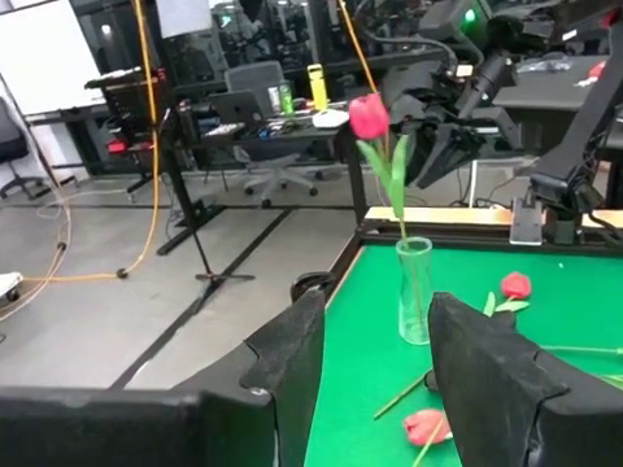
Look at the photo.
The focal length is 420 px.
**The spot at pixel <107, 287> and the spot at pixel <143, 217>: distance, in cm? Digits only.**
104.3

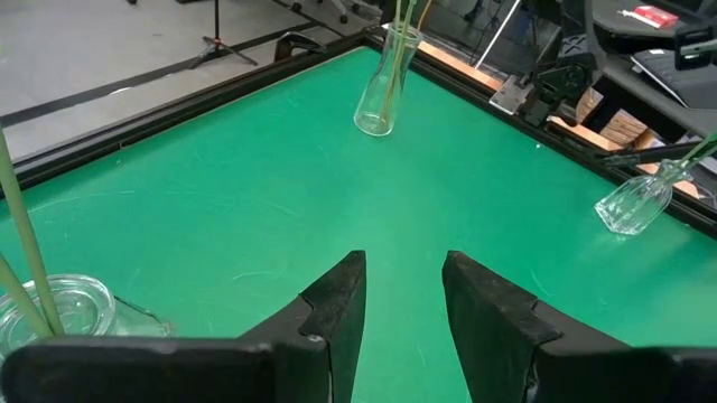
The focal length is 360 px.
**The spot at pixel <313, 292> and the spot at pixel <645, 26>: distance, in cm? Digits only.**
125.2

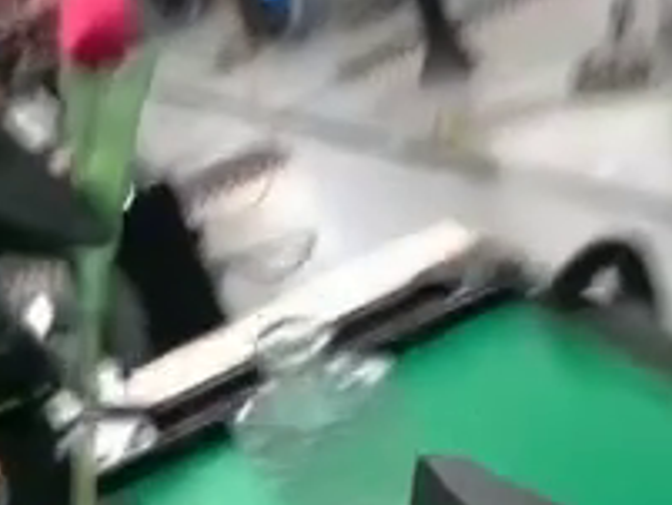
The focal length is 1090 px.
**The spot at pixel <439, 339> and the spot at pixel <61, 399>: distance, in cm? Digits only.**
27.5

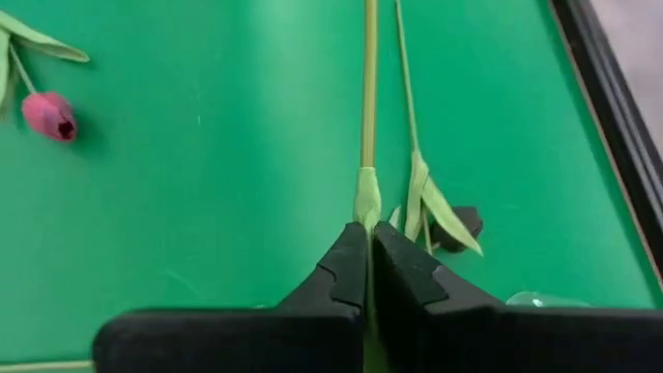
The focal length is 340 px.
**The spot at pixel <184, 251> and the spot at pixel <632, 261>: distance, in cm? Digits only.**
43.3

